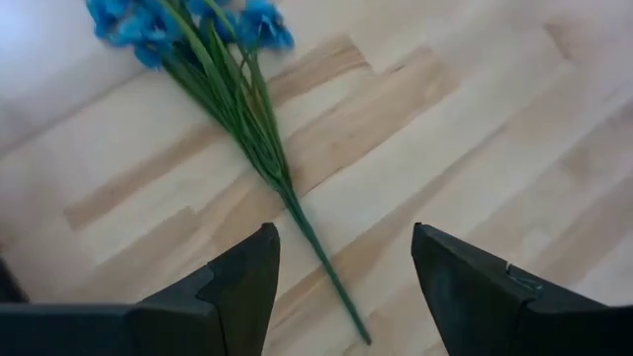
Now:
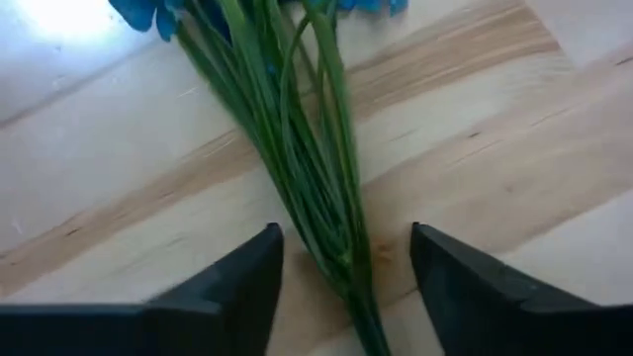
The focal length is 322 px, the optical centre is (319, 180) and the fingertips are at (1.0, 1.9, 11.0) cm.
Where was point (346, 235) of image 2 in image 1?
[277, 164]
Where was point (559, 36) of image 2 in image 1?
[367, 57]
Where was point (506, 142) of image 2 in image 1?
[348, 113]
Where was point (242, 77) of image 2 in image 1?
[213, 92]
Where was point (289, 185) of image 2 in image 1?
[245, 143]
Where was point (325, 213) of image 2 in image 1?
[265, 153]
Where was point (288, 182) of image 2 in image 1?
[244, 140]
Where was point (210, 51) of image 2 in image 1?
[188, 78]
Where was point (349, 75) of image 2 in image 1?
[268, 84]
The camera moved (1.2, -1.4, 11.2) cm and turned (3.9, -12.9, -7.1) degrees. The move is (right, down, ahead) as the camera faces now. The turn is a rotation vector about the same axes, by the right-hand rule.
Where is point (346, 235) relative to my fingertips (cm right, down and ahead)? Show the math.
Same point in image 1: (277, 164)
Lens distortion: small
Without the rotation = (277, 164) rotated by (-3.9, 12.9, 7.1) degrees = (351, 185)
Disparity in y = 185 − 235 = -50 px
Pixels from centre = 185 − 180 = 5 px
Depth = (focal length × move down − pixels from centre × move ahead) ÷ disparity = (322 × (-1.4) − 5 × 11.2) ÷ (-50) = (-450.8 − 56) ÷ (-50) = -506.8 ÷ (-50) = 10.1 cm
Right of the camera = (x − centre x) × depth ÷ focal length = (346 − 319) × 10.1 ÷ 322 = 0.8 cm
Down from the camera = (y − centre y) × depth ÷ focal length = (235 − 180) × 10.1 ÷ 322 = 1.7 cm
From the fingertips = (right, down, depth) − fingertips = (0.8, 1.7, 10.1) − (1.0, 1.9, 11.0) = (-0.2, -0.2, -0.9) cm
Is that point where the fingertips would close? yes
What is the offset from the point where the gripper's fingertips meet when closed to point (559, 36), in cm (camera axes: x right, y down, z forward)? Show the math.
Same point in image 1: (367, 57)
Lens distortion: small
Without the rotation = (367, 57) rotated by (-3.9, 12.9, 7.1) degrees = (457, 86)
Disparity in x = 457 − 559 = -102 px
Pixels from centre = 457 − 319 = 138 px
Depth = (focal length × move right − pixels from centre × move ahead) ÷ disparity = (322 × 1.2 − 138 × 11.2) ÷ (-102) = (386.4 − 1545.6) ÷ (-102) = -1159.2 ÷ (-102) = 11.4 cm
Right of the camera = (x − centre x) × depth ÷ focal length = (559 − 319) × 11.4 ÷ 322 = 8.5 cm
Down from the camera = (y − centre y) × depth ÷ focal length = (36 − 180) × 11.4 ÷ 322 = -5.1 cm
From the fingertips = (right, down, depth) − fingertips = (8.5, -5.1, 11.4) − (1.0, 1.9, 11.0) = (7.5, -7.0, 0.4) cm
Is that point where the fingertips would close? no
